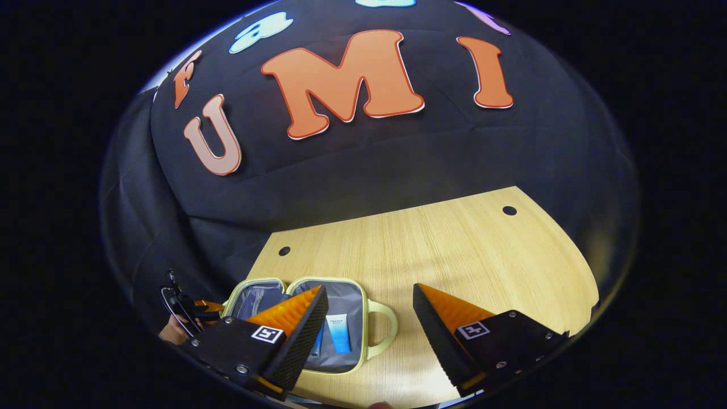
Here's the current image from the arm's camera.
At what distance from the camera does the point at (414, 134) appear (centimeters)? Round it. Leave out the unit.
42
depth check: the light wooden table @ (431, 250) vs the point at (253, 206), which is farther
point at (253, 206)
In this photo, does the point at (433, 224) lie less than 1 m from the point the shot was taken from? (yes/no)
yes
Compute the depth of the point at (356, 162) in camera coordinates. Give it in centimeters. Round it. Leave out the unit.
48
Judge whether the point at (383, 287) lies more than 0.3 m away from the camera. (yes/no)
yes
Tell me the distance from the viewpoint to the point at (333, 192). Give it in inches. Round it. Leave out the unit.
22
